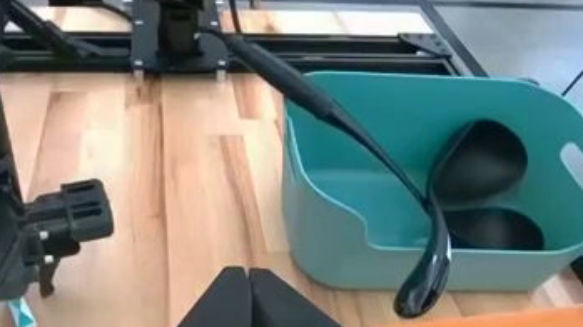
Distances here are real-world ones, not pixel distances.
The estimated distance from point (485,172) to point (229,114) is 29cm.
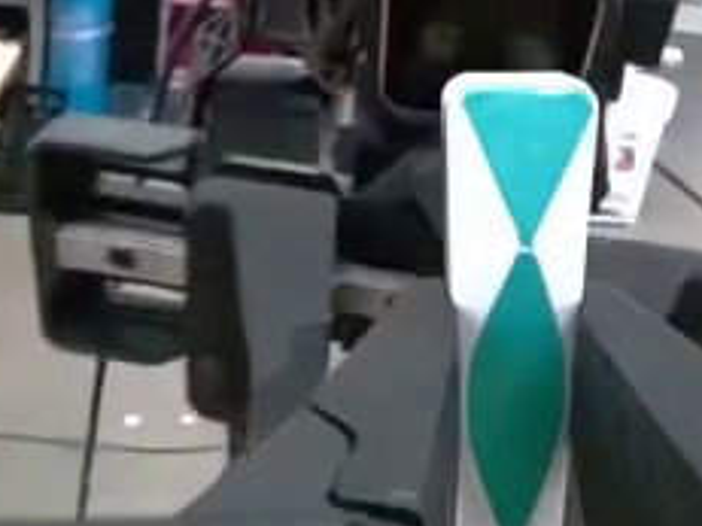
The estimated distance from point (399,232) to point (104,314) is 7cm.
